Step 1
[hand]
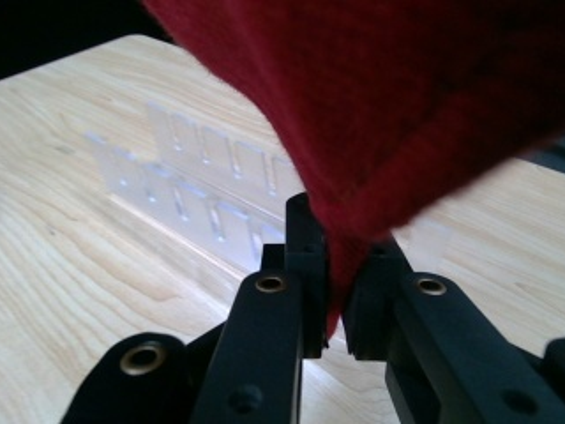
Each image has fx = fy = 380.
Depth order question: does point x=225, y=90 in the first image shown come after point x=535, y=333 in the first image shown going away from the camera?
Yes.

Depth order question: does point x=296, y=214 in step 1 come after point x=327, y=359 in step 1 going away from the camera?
No.

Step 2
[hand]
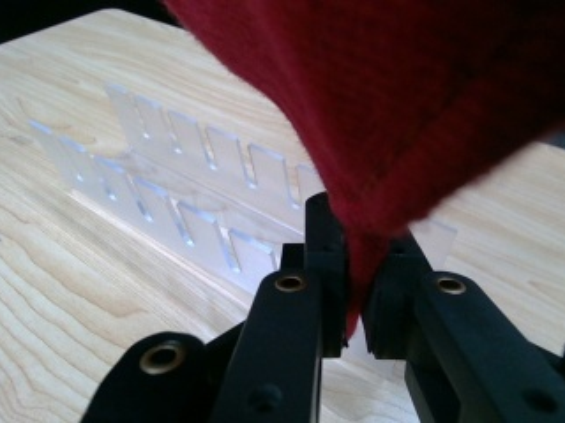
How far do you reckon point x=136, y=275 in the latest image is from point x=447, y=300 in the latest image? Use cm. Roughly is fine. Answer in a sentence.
The 3D distance between point x=136, y=275 in the latest image and point x=447, y=300 in the latest image comes to 24 centimeters.

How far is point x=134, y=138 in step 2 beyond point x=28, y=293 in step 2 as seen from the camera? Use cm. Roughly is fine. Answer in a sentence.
Point x=134, y=138 in step 2 is more remote from the camera than point x=28, y=293 in step 2 by 9 centimeters.

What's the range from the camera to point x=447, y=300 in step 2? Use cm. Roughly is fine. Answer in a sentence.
The camera sees point x=447, y=300 in step 2 at a depth of 7 centimeters.

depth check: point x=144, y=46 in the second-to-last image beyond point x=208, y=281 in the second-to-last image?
Yes.

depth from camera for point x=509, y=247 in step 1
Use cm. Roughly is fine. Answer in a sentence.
The distance from the camera to point x=509, y=247 in step 1 is 31 centimeters.

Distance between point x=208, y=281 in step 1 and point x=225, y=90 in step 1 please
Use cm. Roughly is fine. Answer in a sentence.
The distance of point x=208, y=281 in step 1 from point x=225, y=90 in step 1 is about 31 centimeters.

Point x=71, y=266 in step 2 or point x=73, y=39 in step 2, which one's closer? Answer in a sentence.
Out of point x=73, y=39 in step 2 and point x=71, y=266 in step 2, closest to the camera is point x=71, y=266 in step 2.

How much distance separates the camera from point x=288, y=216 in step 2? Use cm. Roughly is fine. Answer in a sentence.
Seen from the camera, point x=288, y=216 in step 2 lies at a depth of 28 centimeters.

